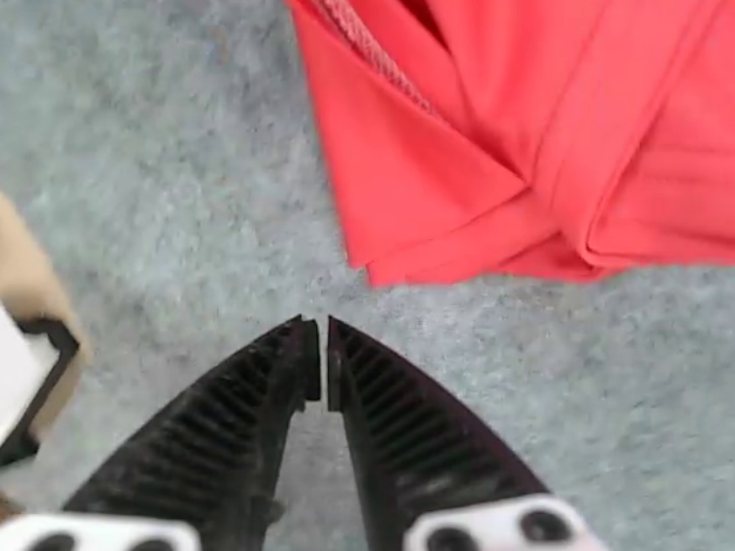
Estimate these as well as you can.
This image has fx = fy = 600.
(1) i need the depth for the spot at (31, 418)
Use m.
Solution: 0.230
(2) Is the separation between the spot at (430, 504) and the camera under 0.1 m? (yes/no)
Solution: Yes
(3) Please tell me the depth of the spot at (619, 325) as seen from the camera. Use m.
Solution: 0.208
